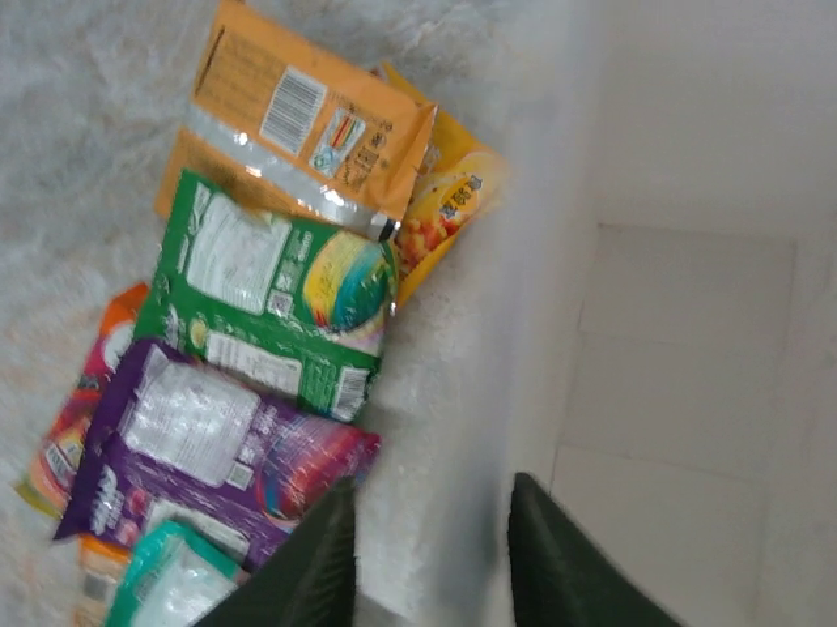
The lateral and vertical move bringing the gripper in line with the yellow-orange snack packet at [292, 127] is 8 cm to the left and 4 cm up.
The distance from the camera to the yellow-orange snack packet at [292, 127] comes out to 31 cm.
